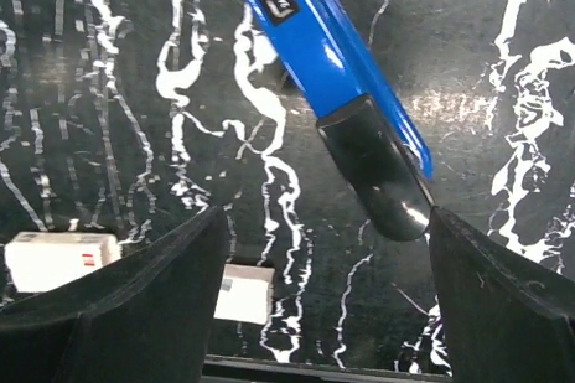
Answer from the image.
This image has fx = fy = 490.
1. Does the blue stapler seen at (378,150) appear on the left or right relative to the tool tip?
Easy: right.
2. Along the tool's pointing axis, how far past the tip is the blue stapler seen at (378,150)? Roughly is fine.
The blue stapler seen at (378,150) is 4 centimeters ahead.
